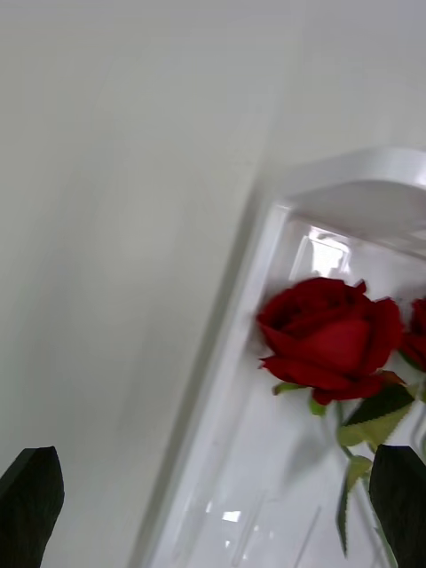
Farther one, the rose at 328,342 or the spot at 287,426?
The more distant is the spot at 287,426.
Checking: how far is the spot at 167,351 from my camera right now? Round it.
About 27 cm.
How much distance separates the camera from the spot at 248,248? Round it.
Roughly 26 cm.
Going by depth from the camera, is the spot at 393,330 the nearer one relative to the spot at 240,91?
yep
What is the depth value of the spot at 273,517? Round it.
Maybe 28 cm.
